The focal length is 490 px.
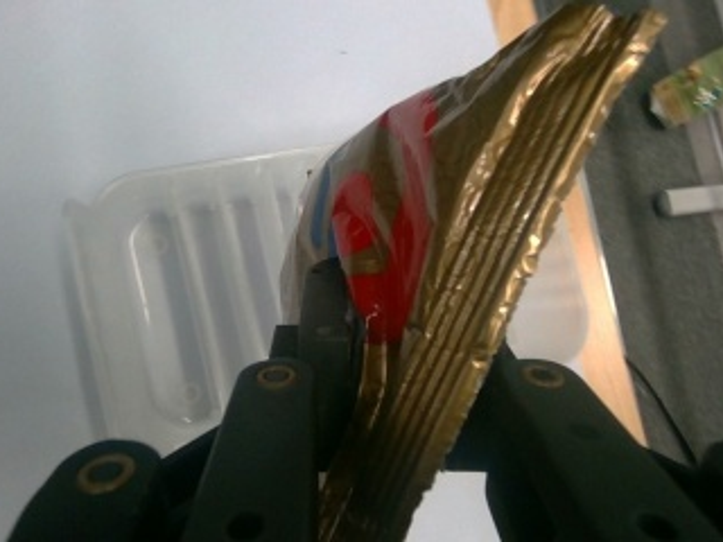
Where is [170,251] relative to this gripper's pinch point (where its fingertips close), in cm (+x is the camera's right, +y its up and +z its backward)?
(-11.6, 1.8, -17.2)

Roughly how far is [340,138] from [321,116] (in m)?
0.019

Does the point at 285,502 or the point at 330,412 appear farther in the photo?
the point at 330,412

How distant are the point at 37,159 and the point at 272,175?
132 millimetres

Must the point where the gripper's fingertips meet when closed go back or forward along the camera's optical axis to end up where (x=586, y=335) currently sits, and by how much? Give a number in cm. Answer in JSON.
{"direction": "forward", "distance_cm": 15.3}

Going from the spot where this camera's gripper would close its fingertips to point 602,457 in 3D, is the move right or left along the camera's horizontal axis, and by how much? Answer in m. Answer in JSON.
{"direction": "right", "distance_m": 0.025}

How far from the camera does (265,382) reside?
0.072 meters

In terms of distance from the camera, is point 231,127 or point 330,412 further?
point 231,127

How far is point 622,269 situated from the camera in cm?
123.2

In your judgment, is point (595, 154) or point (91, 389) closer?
point (91, 389)

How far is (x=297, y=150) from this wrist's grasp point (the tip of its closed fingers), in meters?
0.210

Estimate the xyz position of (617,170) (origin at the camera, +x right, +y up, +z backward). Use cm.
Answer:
(64.6, 25.4, -126.8)

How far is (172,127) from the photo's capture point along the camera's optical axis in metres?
0.294

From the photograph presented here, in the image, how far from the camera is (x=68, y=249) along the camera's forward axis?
26.7cm

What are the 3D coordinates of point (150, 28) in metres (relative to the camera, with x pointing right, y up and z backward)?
(-0.132, 0.151, -0.298)

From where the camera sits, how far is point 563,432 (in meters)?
0.063

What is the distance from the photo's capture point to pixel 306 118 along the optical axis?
0.325 meters

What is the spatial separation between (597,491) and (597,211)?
4.311 feet

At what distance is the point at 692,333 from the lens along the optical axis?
1.273 metres

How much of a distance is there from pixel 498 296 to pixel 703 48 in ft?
5.679

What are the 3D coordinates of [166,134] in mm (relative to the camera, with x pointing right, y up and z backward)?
(-119, 83, -292)

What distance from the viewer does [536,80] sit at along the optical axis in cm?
6.3

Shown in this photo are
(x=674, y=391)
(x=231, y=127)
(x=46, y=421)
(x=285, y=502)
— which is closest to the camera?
(x=285, y=502)

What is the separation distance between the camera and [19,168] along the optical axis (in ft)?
0.863

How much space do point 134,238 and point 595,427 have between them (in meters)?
0.272

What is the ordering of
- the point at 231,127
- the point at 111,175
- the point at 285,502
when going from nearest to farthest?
1. the point at 285,502
2. the point at 111,175
3. the point at 231,127

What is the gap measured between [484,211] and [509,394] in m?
0.027
